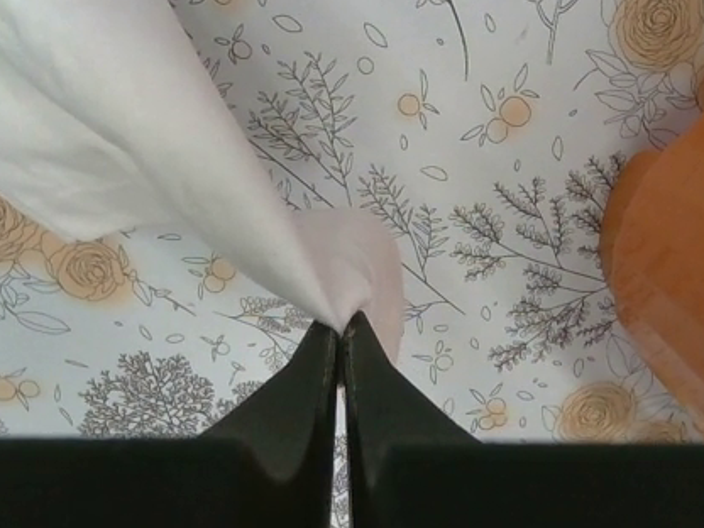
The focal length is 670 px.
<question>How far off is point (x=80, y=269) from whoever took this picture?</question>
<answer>10.2 inches</answer>
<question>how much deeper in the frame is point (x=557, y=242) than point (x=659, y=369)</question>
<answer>1.6 inches</answer>
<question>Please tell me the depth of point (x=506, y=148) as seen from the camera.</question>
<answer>10.3 inches</answer>
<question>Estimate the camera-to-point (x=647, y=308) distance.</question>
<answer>9.2 inches</answer>
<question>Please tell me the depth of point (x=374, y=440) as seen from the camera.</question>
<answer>3.1 inches</answer>
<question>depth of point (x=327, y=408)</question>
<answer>3.6 inches</answer>
